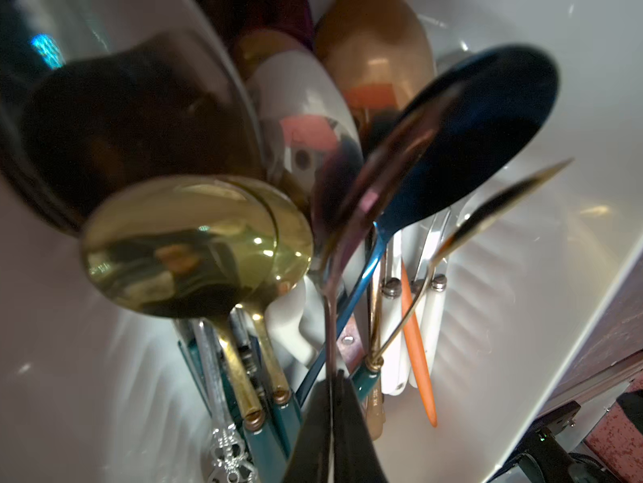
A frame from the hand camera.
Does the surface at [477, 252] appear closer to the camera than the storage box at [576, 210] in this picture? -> no
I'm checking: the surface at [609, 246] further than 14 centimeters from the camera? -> no
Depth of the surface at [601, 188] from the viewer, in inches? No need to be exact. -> It's about 3 inches away.
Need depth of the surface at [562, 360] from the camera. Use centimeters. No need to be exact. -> Roughly 10 centimeters from the viewpoint.
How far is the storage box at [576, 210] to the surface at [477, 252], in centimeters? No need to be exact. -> I get 4 centimeters.
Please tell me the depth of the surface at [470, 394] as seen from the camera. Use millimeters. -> It's roughly 154 millimeters from the lens.
